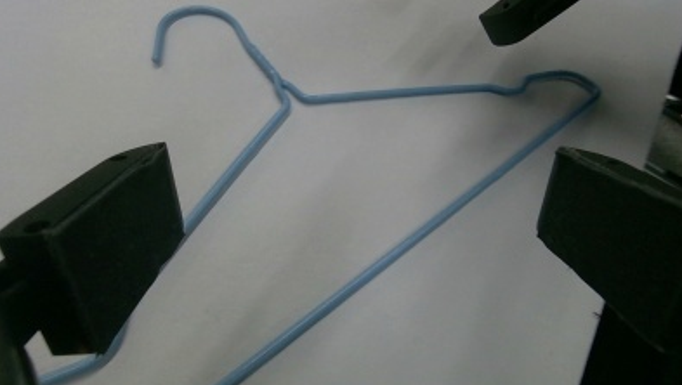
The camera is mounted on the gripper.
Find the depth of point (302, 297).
Somewhere near 16.3cm.
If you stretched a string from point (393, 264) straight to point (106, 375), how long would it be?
I'd say 12.3cm.
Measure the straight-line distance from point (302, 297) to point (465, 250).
The distance is about 8.6cm.
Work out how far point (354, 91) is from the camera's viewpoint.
I'd say 23.2cm.
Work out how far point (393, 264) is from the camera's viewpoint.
Around 17.9cm.
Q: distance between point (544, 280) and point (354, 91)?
approx 14.8cm
